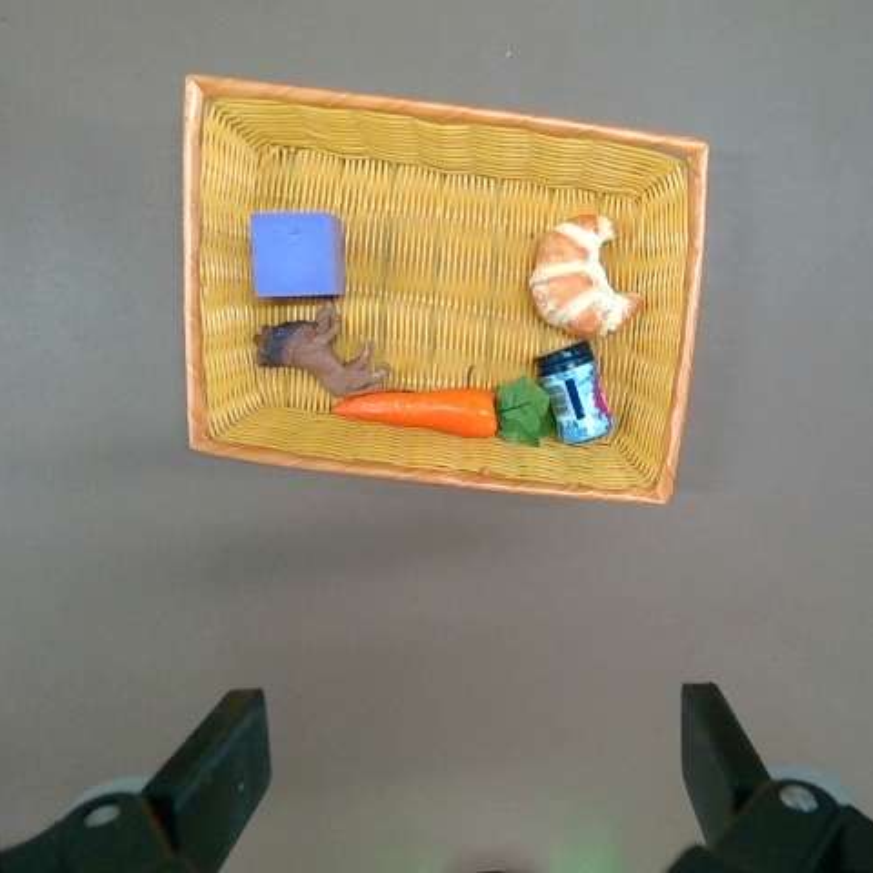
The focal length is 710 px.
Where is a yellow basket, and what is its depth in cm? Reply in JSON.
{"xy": [444, 195], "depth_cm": 58.4}
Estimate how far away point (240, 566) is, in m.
0.64
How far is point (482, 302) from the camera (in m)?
0.60
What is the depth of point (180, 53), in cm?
56.6
